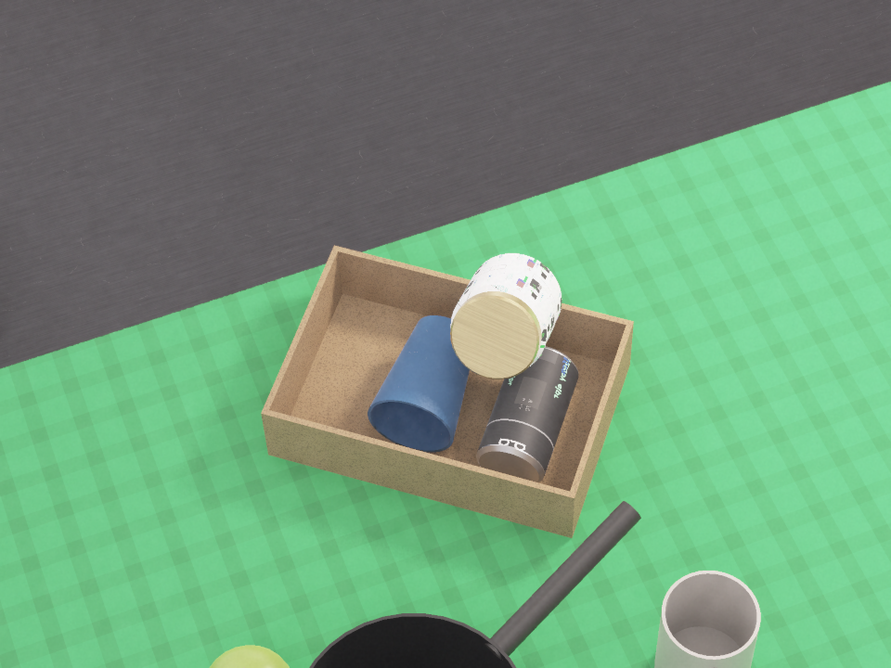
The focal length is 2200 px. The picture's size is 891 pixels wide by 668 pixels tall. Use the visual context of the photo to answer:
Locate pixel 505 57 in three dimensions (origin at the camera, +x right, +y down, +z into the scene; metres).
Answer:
(0.097, -0.447, 3.564)

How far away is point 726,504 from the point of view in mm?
2047

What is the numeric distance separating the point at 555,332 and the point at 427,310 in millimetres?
132

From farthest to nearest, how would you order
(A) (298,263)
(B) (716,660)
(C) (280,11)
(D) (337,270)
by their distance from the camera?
1. (C) (280,11)
2. (A) (298,263)
3. (D) (337,270)
4. (B) (716,660)

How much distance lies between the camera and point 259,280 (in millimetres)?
3330

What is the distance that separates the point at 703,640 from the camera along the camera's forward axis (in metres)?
1.97

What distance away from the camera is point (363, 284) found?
215.9 cm

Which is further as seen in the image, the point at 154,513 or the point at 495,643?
the point at 154,513

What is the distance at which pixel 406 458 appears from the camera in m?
2.01

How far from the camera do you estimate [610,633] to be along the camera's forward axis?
6.485ft

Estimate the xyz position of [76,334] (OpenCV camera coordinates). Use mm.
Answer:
(-550, 1, 3283)

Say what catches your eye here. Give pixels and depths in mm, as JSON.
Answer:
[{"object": "can", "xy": [529, 417], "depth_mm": 2025}]

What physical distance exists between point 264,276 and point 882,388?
4.630ft

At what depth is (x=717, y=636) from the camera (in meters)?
1.97

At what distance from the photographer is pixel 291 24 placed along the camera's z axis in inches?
142.31

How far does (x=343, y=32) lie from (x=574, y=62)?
0.38 metres

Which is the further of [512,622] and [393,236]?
[393,236]

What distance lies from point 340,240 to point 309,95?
296 millimetres
